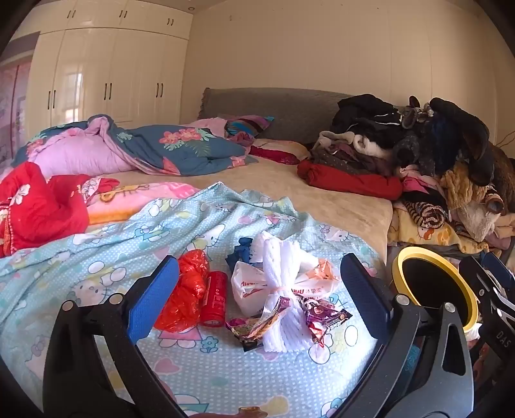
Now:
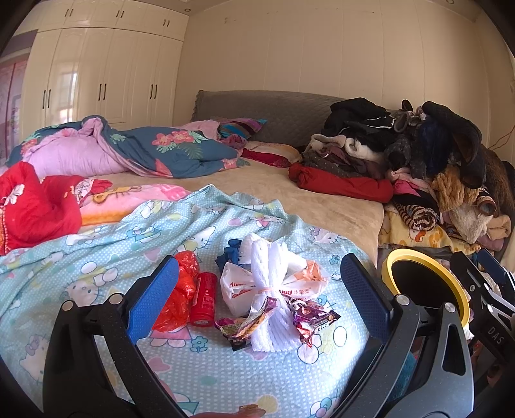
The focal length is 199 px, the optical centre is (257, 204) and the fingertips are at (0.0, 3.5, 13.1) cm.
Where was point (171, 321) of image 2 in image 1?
[180, 321]
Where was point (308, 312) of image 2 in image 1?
[320, 312]
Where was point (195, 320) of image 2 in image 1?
[206, 320]
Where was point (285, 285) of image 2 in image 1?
[297, 284]
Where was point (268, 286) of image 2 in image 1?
[280, 285]
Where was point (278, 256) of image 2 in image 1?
[290, 254]
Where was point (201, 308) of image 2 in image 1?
[211, 308]
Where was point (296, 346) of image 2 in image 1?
[308, 346]
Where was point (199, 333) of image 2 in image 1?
[210, 333]
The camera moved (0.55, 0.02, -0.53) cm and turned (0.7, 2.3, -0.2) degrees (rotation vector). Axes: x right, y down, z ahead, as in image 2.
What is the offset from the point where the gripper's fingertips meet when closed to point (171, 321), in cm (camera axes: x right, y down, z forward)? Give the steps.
Match in image 1: (180, 321)
Lens distortion: too large to triangulate
Estimated depth ≈ 19.9 cm
Right of the camera ≈ -10.7 cm
Down from the camera ≈ 14.6 cm
From the fingertips = (right, down, depth) - fingertips = (-10.7, 14.6, 19.9) - (0.0, 3.5, 13.1) = (-10.7, 11.1, 6.8) cm
Between the fingers? no
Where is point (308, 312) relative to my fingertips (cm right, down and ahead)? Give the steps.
Match in image 1: (320, 312)
Lens distortion: too large to triangulate
Estimated depth ≈ 21.6 cm
Right of the camera ≈ 6.4 cm
Down from the camera ≈ 13.5 cm
From the fingertips = (right, down, depth) - fingertips = (6.4, 13.5, 21.6) - (0.0, 3.5, 13.1) = (6.4, 10.0, 8.5) cm
Between the fingers? no
